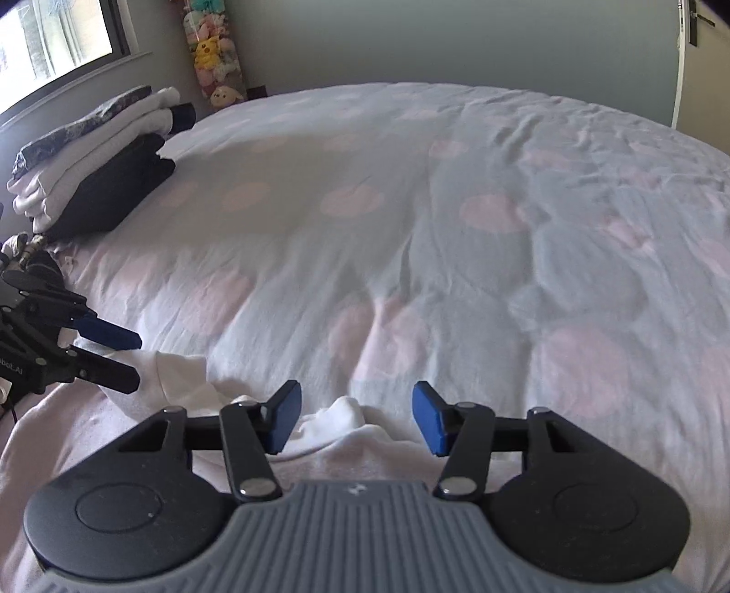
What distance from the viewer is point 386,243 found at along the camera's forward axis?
31.1 cm

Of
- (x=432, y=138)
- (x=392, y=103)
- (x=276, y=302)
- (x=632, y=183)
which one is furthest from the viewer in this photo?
(x=392, y=103)

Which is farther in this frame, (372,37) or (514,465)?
(372,37)

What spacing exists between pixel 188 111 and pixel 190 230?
1.212 ft

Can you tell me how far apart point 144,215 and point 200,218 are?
0.485 feet

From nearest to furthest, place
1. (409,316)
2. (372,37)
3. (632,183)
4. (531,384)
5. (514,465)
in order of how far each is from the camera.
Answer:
1. (514,465)
2. (531,384)
3. (409,316)
4. (632,183)
5. (372,37)

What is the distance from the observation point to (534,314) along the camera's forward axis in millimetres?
233

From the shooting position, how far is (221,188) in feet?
1.496

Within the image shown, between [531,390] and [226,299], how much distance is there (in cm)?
25.6

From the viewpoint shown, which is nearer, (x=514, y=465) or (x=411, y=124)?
(x=514, y=465)

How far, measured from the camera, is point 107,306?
320mm

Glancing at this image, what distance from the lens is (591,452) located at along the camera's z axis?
6.0 centimetres

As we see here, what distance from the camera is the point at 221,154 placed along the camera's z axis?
22.51 inches

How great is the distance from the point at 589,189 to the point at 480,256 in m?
0.214

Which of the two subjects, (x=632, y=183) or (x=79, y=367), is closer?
(x=79, y=367)

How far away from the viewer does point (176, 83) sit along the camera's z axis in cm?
147.7

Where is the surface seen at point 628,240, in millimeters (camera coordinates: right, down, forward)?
(278, -70, 268)

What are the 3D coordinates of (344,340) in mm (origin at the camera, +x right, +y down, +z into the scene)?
(-11, 23, 244)

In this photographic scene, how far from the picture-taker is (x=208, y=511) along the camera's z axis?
47 mm

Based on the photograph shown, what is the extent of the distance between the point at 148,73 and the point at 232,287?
191.4 centimetres

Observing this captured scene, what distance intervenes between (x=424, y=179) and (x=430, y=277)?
6.76 inches

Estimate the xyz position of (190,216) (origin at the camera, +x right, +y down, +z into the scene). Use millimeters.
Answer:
(-228, -123, 413)

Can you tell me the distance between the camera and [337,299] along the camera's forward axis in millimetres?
272
